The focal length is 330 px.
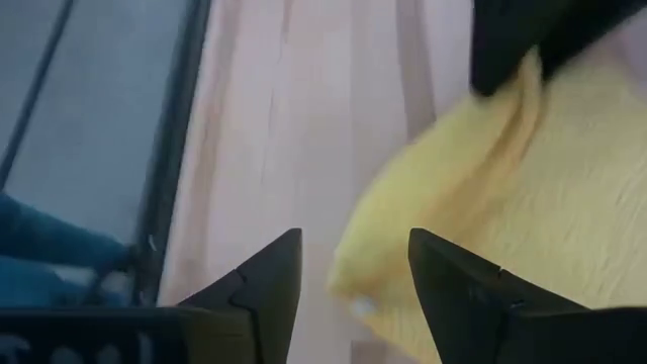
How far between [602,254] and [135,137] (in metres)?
0.260

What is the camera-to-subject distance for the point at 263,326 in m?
0.067

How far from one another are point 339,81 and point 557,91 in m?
0.113

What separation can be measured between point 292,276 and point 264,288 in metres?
0.028

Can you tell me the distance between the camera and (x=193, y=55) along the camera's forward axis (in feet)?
0.753

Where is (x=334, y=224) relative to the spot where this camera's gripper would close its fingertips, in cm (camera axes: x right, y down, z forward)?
(-0.5, 0.2, 5.7)

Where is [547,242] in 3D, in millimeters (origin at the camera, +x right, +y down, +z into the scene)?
(98, 26, 143)

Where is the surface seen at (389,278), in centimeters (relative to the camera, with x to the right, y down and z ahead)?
(3.0, 4.3, 15.0)

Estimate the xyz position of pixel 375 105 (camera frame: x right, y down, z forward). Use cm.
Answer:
(2.9, -4.4, 18.7)

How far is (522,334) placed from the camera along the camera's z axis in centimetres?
5.6

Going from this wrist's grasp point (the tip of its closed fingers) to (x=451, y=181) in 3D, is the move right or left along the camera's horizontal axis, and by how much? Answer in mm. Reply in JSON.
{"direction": "right", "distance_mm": 49}

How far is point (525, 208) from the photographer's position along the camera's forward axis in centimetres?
14.9

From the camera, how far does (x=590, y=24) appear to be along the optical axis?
13.4 centimetres

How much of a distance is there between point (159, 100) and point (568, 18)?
231 millimetres

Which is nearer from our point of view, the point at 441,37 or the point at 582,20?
the point at 582,20

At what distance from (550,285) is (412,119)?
100 mm

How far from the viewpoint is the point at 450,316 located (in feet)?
0.265

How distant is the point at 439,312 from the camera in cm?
8.7

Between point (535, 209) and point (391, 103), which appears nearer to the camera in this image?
point (535, 209)

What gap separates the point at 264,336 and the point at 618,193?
162mm

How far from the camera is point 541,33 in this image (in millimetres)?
120

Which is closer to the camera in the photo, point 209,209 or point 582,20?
point 582,20

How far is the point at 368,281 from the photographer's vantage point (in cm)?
15.0

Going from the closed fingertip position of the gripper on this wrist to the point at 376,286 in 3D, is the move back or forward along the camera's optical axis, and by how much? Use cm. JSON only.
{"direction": "forward", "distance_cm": 4.1}

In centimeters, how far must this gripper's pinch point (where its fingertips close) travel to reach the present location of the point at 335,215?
5.9
